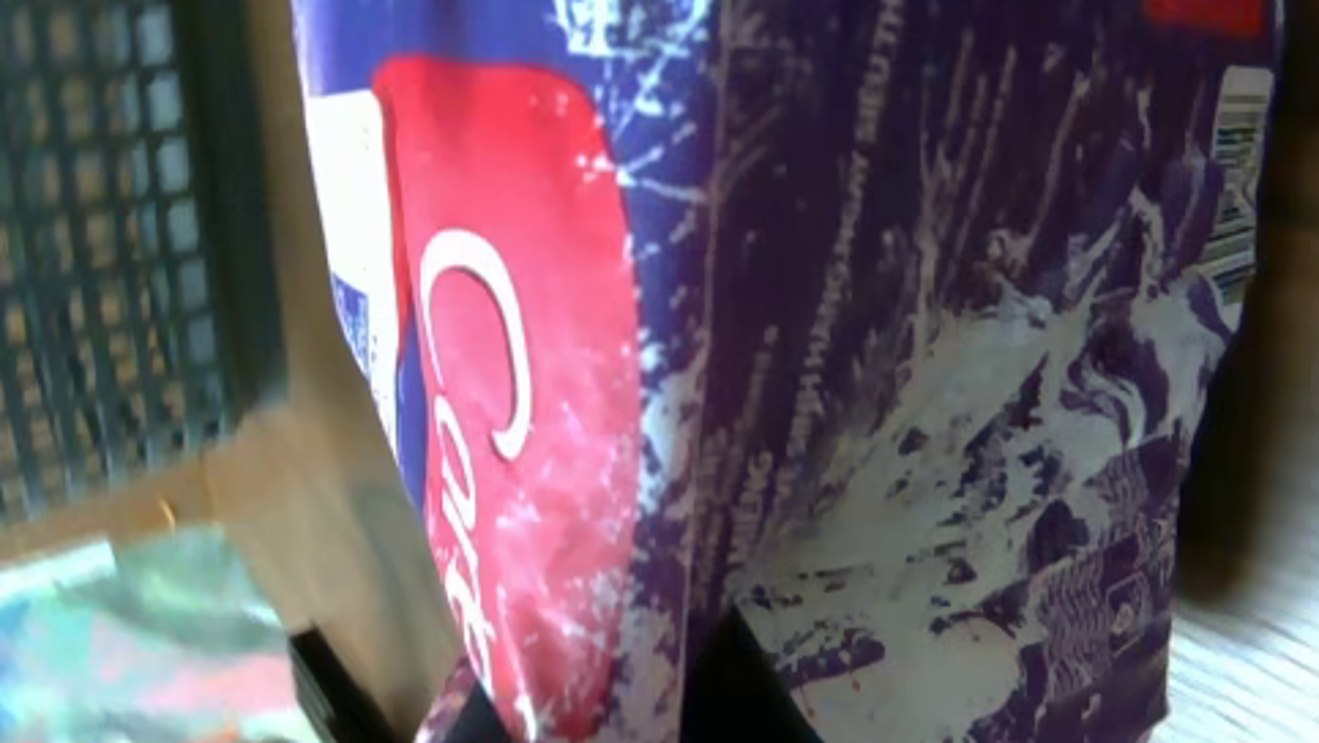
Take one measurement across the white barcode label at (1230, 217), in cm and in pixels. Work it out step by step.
True size ≈ 3.2 cm
Edge pixels: (1222, 300), (1247, 67)
Size in the image = sqrt((1247 - 1222)^2 + (300 - 67)^2) = 234 px
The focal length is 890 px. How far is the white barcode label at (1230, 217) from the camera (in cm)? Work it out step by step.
Depth = focal length * true size / size in the image = 890 * 3.2 / 234 = 12.2 cm
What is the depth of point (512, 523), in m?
0.071
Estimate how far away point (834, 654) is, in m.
0.110
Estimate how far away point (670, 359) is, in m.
0.060
